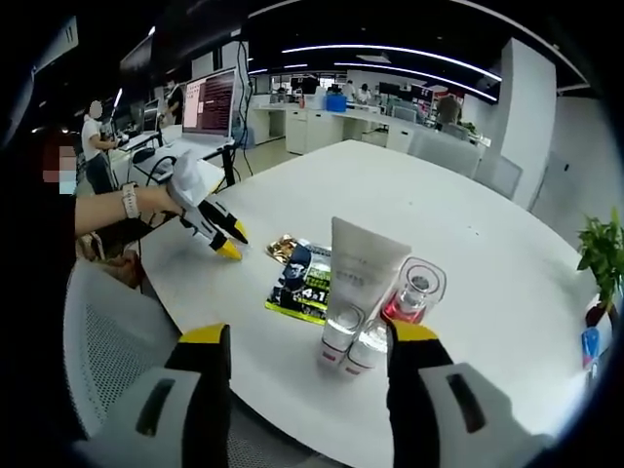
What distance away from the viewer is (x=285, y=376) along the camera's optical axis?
0.679 feet

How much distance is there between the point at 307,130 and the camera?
266.4 cm

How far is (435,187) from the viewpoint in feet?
2.12

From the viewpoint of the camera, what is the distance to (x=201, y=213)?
309 mm

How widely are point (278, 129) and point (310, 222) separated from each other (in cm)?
369.6

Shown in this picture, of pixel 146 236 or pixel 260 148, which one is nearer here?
pixel 146 236

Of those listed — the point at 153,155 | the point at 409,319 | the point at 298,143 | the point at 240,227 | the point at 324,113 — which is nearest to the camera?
the point at 409,319

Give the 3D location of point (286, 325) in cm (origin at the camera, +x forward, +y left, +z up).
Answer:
(26.6, 3.4, -12.8)

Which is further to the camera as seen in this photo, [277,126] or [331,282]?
[277,126]

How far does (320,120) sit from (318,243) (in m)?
2.58

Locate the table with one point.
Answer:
(487, 283)

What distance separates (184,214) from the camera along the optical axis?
276 millimetres

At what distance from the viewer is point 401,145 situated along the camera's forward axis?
1978 mm

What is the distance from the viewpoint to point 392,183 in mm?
637

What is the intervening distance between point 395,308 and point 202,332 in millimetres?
139

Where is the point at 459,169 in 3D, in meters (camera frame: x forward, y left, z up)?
(0.970, -0.916, 0.395)

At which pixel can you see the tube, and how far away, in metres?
(359, 283), 0.157 metres

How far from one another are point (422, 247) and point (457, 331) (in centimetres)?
20.3

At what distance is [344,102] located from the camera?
8.044ft
